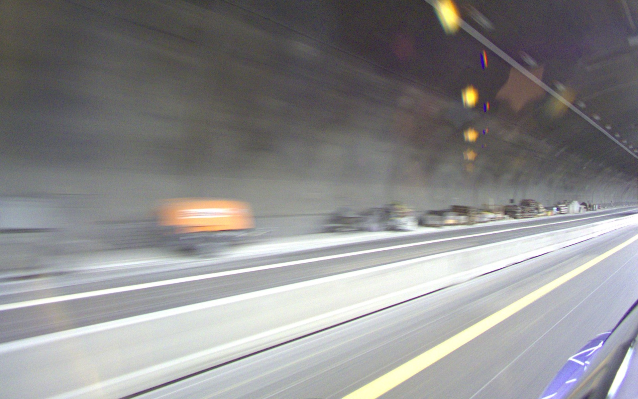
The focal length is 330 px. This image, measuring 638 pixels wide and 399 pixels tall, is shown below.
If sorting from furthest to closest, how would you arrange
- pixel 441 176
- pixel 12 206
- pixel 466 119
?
1. pixel 441 176
2. pixel 466 119
3. pixel 12 206

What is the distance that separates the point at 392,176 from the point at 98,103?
41.4 ft

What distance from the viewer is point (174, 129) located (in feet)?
31.3

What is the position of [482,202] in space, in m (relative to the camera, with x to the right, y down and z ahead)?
(11.98, 0.50, 23.54)

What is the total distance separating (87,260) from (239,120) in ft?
18.8

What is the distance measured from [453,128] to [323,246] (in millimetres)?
11599

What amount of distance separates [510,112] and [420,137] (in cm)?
678

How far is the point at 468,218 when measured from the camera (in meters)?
18.6

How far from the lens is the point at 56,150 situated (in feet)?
26.1

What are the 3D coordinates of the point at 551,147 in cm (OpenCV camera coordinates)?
(1981, -386, 2762)

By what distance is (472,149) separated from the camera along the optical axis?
20.5 meters

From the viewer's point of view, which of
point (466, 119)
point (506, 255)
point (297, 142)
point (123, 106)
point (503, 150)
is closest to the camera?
point (506, 255)

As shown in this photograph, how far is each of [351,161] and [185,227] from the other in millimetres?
8450

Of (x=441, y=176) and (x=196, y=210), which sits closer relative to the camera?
(x=196, y=210)

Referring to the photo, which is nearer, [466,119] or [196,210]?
[196,210]

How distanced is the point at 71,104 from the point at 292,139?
259 inches

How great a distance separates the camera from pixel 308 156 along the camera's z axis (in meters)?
12.9

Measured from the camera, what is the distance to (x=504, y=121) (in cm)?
2006

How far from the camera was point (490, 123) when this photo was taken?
19422mm

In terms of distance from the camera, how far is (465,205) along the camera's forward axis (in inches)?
756

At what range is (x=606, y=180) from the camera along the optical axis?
4997cm

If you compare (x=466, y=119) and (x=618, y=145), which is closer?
(x=466, y=119)

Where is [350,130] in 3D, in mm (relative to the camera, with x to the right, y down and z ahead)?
(1485, -2591, 13684)
